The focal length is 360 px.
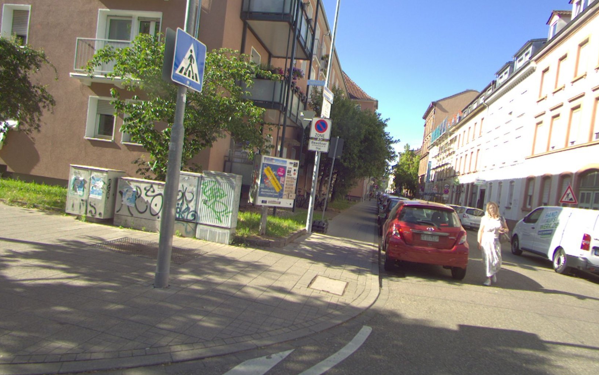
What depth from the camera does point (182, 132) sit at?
9414 millimetres

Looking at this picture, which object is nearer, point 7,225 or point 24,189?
point 7,225

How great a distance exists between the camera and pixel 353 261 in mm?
8001

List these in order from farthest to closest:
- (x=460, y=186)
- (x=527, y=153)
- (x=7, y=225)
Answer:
(x=460, y=186) > (x=527, y=153) > (x=7, y=225)

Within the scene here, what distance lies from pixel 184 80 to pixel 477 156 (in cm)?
3824

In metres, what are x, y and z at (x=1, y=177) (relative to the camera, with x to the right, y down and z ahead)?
(-10.71, -0.33, 13.48)

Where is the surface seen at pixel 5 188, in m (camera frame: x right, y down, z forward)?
(-8.28, 0.02, 10.57)

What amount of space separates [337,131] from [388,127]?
3577 mm

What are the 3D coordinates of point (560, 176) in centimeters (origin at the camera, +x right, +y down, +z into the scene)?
(1423, -60, 1931)

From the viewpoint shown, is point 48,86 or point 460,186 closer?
point 48,86

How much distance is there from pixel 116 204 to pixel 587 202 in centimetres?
2001

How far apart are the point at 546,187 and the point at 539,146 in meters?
3.12

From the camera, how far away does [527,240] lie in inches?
488

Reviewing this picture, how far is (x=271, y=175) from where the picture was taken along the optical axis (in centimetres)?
768

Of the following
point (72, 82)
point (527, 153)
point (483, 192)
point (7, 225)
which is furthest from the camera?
point (483, 192)

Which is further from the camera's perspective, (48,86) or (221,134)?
(48,86)

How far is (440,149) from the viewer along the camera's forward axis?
6075 cm

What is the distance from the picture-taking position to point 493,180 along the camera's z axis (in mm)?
30780

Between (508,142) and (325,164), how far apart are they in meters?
15.8

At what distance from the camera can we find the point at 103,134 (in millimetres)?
13036

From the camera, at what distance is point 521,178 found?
2479 cm

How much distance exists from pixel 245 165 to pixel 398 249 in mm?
6685

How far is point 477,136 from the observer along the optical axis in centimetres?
3791
